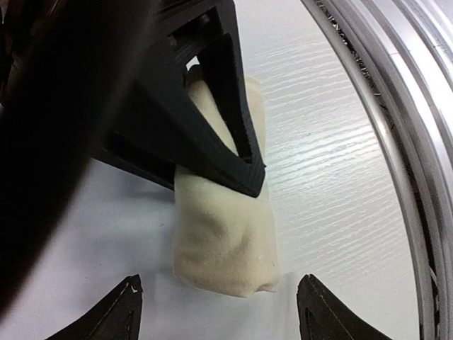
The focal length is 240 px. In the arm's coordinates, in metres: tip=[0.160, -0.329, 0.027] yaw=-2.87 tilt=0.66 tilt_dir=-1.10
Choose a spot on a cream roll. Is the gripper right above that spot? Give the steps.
Cream roll: at (222, 241)
Going straight down, the gripper lands at: (219, 290)
Gap right in the image ≈ 0.004 m
Gap up in the image ≈ 0.024 m
Image right, in the arm's axes = (cos(yaw), sin(yaw)) = (cos(-2.87), sin(-2.87)) = (-0.963, -0.268)
Image up, in the arm's axes = (-sin(yaw), cos(yaw)) = (0.268, -0.963)
Move = gap right × image right + gap up × image up = 0.004 × (-0.963, -0.268) + 0.024 × (0.268, -0.963) = (0.003, -0.024) m
Goal = tip + move = (0.160, -0.329) + (0.003, -0.024) = (0.163, -0.353) m
Distance to move = √(0.003² + (-0.024)²) = 0.024 m
Lined up (within 0.02 m)? 0.024 ≥ 0.02, so no
